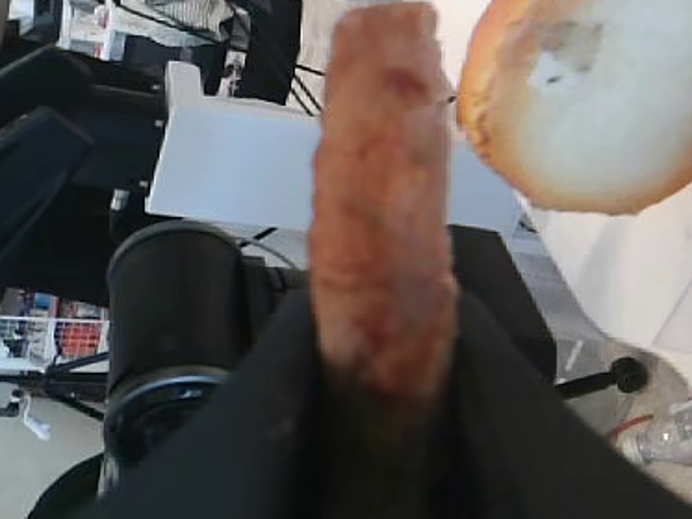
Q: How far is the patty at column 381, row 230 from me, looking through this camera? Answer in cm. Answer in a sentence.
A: The patty at column 381, row 230 sits 9.6 cm from the camera.
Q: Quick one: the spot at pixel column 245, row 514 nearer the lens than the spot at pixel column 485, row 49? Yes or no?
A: yes
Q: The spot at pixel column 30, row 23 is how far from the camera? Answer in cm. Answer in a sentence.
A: The spot at pixel column 30, row 23 sits 151.6 cm from the camera.
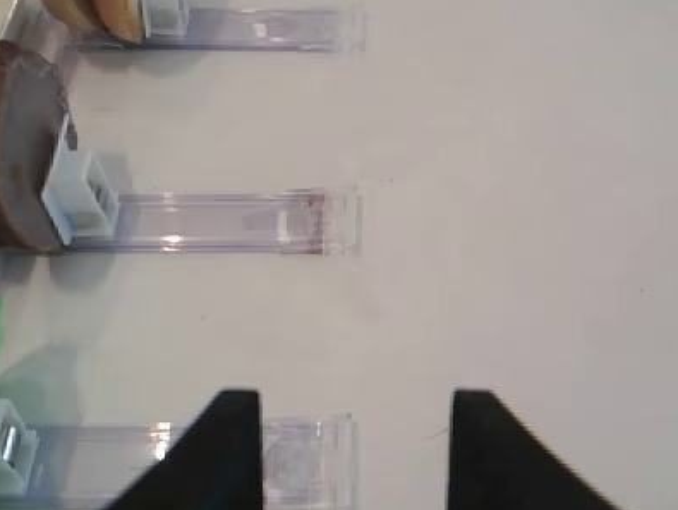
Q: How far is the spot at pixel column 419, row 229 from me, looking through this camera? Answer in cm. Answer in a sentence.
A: The spot at pixel column 419, row 229 sits 40.8 cm from the camera.
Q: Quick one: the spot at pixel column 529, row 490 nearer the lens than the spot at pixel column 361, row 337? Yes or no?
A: yes
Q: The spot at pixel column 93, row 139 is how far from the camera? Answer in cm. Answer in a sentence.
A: The spot at pixel column 93, row 139 sits 45.2 cm from the camera.
